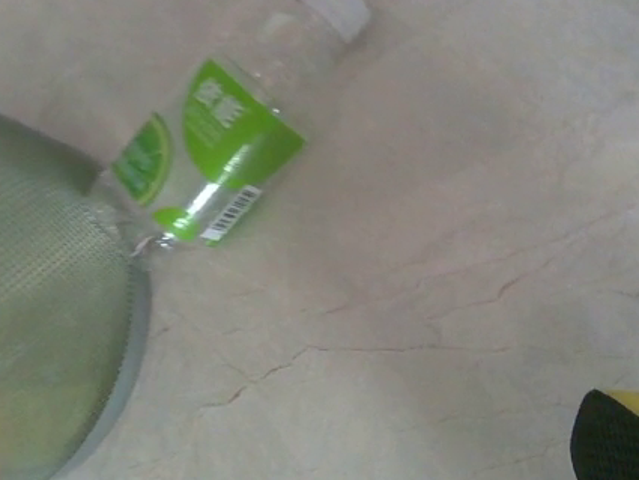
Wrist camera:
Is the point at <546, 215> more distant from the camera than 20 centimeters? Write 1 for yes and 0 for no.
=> 1
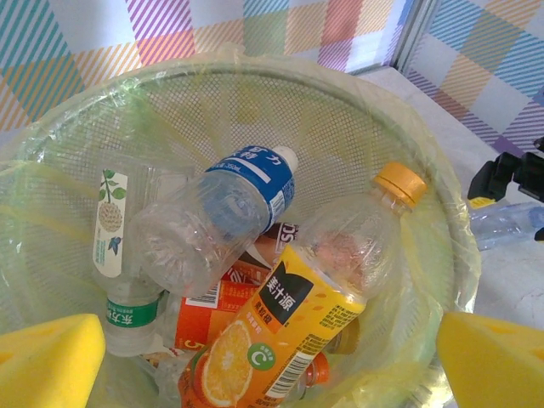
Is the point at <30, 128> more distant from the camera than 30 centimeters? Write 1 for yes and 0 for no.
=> 0
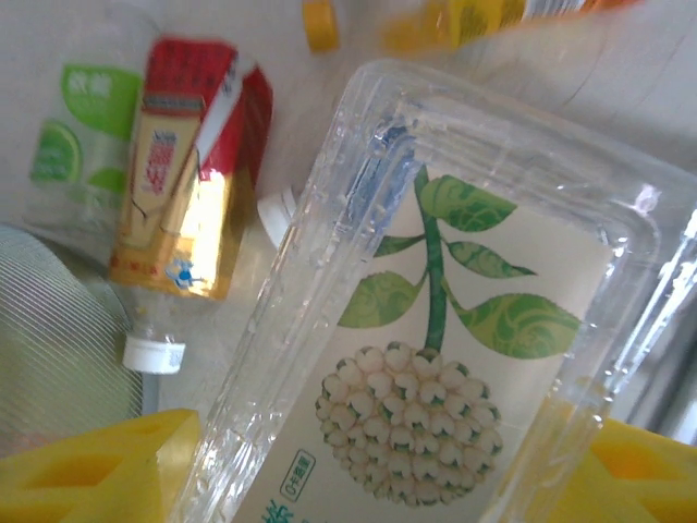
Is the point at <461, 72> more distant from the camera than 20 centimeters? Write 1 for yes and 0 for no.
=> 1
